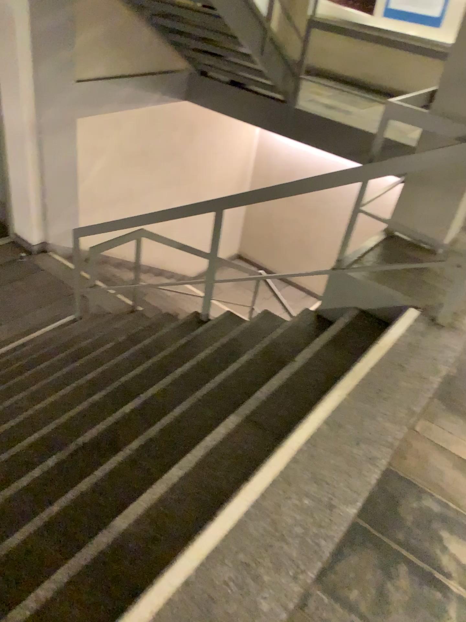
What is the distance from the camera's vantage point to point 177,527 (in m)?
1.68

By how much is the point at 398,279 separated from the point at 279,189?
86 centimetres

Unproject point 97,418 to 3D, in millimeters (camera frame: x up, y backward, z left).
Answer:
(-568, -2564, 676)

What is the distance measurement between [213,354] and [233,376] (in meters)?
0.39

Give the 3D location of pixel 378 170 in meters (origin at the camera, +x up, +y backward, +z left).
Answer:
(0.66, -2.51, -0.72)

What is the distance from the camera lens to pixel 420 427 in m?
1.99

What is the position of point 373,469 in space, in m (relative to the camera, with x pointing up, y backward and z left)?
(-0.57, -1.79, -0.49)

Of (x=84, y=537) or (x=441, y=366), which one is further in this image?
(x=441, y=366)

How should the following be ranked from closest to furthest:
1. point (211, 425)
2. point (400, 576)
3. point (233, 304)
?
point (400, 576), point (211, 425), point (233, 304)

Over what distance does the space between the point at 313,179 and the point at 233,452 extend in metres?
1.61

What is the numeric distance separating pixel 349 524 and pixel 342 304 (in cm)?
149

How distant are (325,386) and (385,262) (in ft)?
3.76

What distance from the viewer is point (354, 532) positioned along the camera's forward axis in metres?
1.58

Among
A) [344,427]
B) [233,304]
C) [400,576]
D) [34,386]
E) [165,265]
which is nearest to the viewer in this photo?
[400,576]

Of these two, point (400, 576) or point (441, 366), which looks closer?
point (400, 576)

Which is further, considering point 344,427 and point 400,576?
point 344,427

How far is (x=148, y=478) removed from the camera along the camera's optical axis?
1962 mm

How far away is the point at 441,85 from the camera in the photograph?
2936mm

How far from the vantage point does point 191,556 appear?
1.43m

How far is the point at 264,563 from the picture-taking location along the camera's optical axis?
4.74ft

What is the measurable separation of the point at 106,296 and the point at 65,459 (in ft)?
8.76

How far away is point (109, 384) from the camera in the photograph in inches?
114

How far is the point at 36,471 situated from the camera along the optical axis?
2166mm
